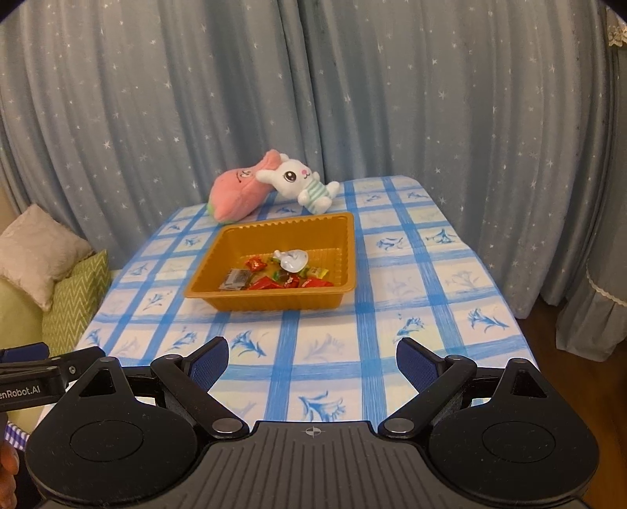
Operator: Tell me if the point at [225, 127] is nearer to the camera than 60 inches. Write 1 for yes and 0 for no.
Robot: 1
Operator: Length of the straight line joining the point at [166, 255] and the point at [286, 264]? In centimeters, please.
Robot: I'd say 37.9 centimeters.
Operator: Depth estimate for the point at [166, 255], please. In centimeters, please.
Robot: 67.7 centimeters or so.
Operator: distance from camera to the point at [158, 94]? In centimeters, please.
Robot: The depth is 72.7 centimeters.
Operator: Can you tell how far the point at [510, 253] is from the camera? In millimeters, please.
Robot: 1066 millimeters from the camera.
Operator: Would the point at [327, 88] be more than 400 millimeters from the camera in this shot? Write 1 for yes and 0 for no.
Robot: 1
